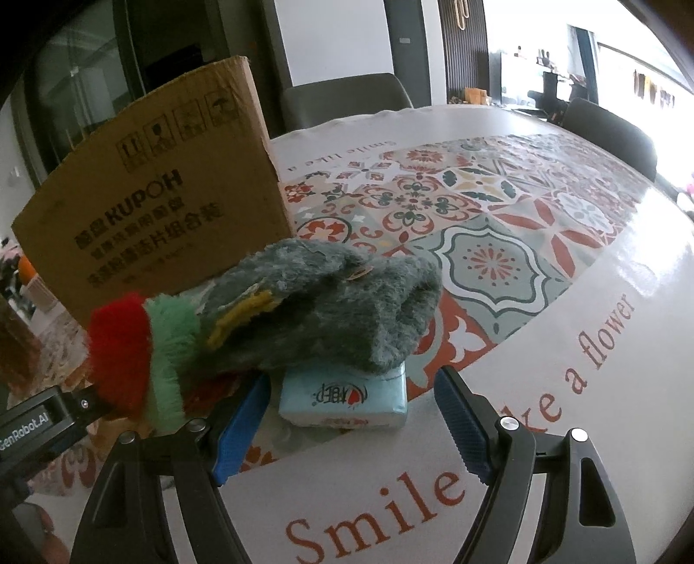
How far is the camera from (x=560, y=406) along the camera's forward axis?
100 millimetres

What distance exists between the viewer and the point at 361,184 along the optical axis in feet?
0.90

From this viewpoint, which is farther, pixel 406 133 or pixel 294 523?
pixel 406 133

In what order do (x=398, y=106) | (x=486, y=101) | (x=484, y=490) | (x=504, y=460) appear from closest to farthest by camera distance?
(x=504, y=460)
(x=484, y=490)
(x=398, y=106)
(x=486, y=101)

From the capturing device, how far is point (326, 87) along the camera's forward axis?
54.1cm

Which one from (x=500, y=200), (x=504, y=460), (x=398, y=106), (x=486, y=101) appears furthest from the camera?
(x=486, y=101)

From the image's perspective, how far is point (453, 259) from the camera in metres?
0.18

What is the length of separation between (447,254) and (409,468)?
0.467 feet

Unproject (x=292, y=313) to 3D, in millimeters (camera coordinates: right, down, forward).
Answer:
(-21, 5, 97)

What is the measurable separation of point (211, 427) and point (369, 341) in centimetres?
6.0

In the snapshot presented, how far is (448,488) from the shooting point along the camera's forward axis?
9.0 centimetres

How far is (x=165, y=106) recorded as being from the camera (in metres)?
0.10

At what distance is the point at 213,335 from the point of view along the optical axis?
112 mm

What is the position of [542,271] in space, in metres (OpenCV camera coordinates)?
(0.141, -0.020, 0.160)

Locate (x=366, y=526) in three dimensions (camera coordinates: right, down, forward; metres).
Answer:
(0.007, 0.098, 0.084)

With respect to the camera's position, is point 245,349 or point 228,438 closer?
point 228,438

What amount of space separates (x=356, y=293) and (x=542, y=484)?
5.00 inches

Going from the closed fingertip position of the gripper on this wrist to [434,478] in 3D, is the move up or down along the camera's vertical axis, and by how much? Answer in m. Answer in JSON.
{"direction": "down", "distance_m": 0.043}

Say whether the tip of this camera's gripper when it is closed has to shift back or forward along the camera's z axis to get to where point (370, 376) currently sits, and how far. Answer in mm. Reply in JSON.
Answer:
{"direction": "back", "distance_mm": 25}

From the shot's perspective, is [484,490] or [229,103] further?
[229,103]

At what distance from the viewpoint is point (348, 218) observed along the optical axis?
0.23m

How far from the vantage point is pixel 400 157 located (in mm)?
318

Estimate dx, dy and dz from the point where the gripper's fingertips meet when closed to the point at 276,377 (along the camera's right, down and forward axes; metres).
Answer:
(-0.041, 0.005, 0.004)

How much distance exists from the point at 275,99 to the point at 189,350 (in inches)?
64.18

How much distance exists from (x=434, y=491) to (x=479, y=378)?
6.1 centimetres

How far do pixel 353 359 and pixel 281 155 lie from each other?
42.1cm

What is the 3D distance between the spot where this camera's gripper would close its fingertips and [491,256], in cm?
13.1
